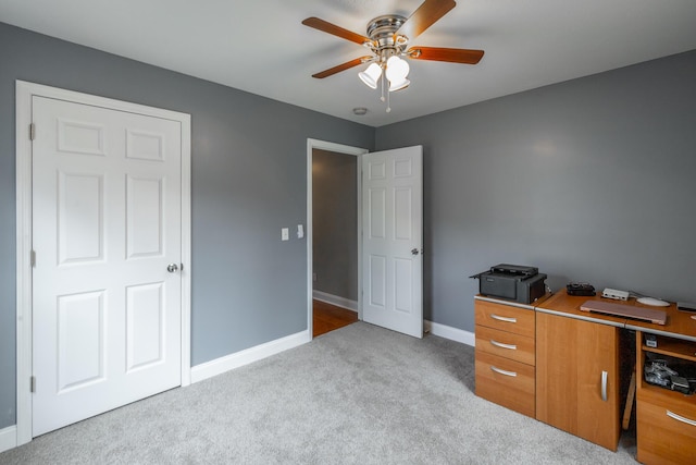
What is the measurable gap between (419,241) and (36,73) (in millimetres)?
3130

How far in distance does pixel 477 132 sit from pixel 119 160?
2984mm

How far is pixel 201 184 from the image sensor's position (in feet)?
8.65

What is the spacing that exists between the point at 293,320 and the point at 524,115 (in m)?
2.84

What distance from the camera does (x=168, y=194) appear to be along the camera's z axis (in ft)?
8.04

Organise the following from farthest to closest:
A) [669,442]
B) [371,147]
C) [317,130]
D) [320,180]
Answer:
[320,180] → [371,147] → [317,130] → [669,442]

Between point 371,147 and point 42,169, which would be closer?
point 42,169

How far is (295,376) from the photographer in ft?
8.96

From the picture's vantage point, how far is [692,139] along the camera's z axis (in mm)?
2195

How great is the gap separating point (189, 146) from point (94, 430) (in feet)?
6.45

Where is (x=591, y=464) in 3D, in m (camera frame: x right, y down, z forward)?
(1.29, 1.23, 1.78)

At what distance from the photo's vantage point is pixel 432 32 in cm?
193

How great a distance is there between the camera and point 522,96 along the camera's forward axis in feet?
9.57

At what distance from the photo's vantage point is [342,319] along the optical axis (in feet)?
13.6

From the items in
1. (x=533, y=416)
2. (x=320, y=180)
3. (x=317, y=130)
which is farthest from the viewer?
(x=320, y=180)

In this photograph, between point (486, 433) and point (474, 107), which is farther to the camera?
point (474, 107)

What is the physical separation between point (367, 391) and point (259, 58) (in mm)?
2493

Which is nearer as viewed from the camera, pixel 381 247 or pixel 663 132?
pixel 663 132

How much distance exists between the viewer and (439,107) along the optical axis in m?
3.32

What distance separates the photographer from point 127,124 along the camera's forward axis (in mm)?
2268

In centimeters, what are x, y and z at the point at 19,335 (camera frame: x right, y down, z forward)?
(-189, 59, 192)

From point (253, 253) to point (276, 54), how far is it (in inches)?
62.9

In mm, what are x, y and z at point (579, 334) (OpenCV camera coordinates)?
(1357, 600, 1966)
